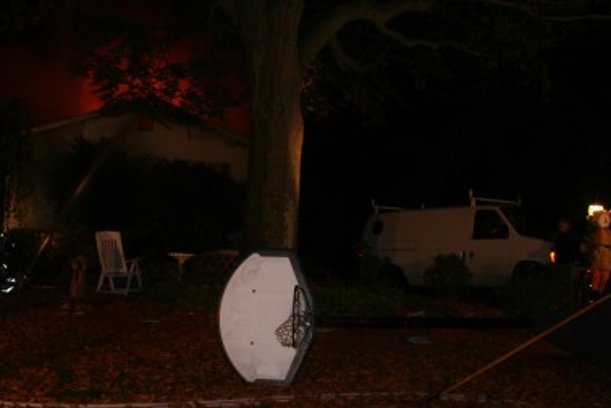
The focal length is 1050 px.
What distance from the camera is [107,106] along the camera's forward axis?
886 inches

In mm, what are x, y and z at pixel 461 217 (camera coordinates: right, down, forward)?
(3014, 261, 20516)

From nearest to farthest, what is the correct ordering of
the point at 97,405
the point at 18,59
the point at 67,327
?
the point at 97,405, the point at 67,327, the point at 18,59

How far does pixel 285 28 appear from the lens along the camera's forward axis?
1525cm

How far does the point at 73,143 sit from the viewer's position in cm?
2312

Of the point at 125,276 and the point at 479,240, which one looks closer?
the point at 125,276

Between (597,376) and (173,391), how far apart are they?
461cm

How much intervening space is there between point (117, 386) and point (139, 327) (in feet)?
11.3

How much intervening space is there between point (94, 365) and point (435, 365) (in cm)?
356

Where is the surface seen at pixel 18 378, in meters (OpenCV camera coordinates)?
(-2.56, 1.55, 9.29)

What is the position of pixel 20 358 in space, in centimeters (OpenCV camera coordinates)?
(-281, 152, 1027)

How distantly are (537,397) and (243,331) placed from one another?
2.85 m

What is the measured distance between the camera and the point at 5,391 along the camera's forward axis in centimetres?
875

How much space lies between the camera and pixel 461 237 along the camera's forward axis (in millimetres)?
20452

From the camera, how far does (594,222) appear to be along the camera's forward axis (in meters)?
16.2

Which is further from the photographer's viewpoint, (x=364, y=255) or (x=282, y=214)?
(x=364, y=255)

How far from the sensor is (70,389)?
9005 mm

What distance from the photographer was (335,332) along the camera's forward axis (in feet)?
42.6

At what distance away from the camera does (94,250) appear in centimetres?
2030

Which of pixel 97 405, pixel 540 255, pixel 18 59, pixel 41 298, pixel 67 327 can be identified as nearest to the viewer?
pixel 97 405

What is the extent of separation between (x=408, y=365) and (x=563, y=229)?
9179mm

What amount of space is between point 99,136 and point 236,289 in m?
15.2

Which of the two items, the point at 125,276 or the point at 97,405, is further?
the point at 125,276
